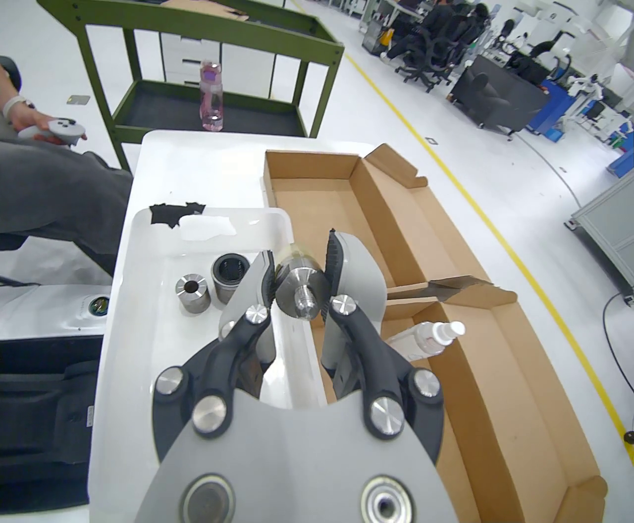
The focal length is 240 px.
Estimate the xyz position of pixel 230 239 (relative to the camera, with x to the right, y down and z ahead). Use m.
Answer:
(-0.126, -0.020, 0.375)

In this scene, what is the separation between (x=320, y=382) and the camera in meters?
0.23

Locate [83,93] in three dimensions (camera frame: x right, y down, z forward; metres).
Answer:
(-1.544, -1.086, 1.478)

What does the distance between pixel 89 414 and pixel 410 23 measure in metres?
5.33

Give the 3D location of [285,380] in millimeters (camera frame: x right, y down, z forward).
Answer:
(-33, 174, 316)

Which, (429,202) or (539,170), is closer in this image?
(429,202)

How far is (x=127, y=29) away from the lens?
0.73 metres

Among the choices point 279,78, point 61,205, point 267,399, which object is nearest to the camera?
point 267,399

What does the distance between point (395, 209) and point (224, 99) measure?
3.029ft

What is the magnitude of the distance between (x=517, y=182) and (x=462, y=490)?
3079 millimetres

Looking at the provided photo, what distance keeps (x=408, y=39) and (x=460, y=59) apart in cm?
92.8

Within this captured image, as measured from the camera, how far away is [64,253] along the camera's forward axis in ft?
2.89

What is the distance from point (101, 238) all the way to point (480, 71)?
4.18 metres

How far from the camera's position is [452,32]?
3198mm

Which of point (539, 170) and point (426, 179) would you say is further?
point (539, 170)

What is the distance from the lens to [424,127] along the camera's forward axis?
2.48 m

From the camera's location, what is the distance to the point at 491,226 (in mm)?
1728

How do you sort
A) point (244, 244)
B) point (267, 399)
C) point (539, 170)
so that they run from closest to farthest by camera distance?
point (267, 399)
point (244, 244)
point (539, 170)

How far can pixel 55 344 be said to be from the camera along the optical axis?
468mm

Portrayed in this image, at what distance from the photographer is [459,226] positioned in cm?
161.8

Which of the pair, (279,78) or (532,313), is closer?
(532,313)

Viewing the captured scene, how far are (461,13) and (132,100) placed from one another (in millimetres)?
4590

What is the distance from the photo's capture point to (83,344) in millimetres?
488
